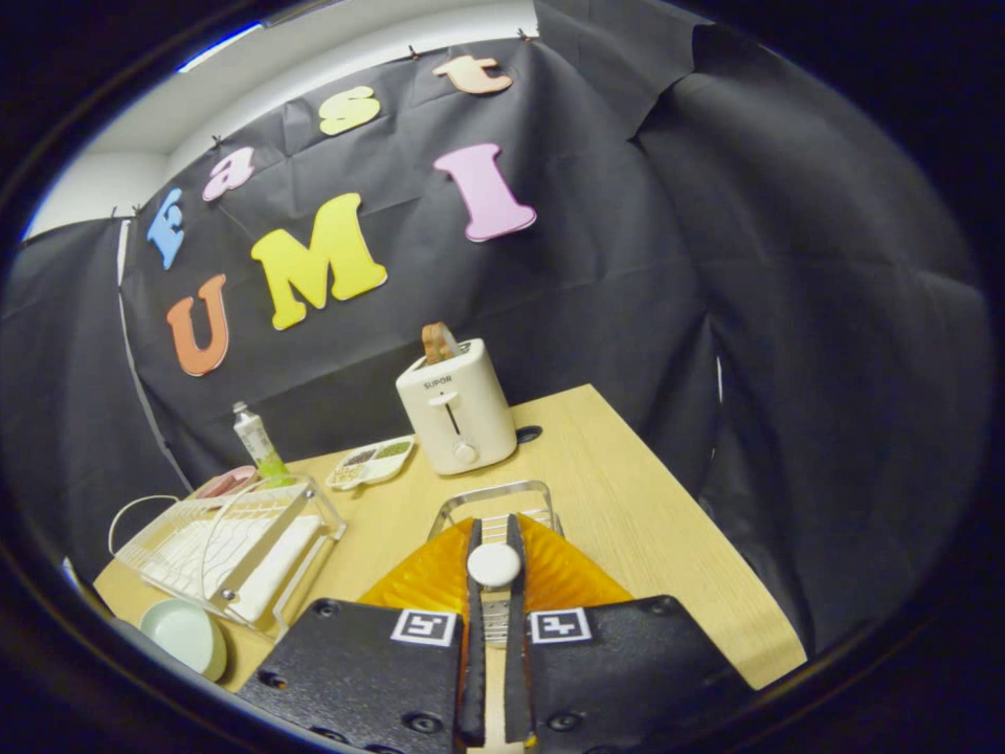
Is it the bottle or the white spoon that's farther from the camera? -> That's the bottle.
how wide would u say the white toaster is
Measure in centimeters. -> About 12.1 centimeters.
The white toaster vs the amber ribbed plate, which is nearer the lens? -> The amber ribbed plate, it seems.
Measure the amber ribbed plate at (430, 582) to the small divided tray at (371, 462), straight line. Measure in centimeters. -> About 49.1 centimeters, straight-line.
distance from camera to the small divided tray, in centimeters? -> Estimated at 53.0 centimeters.
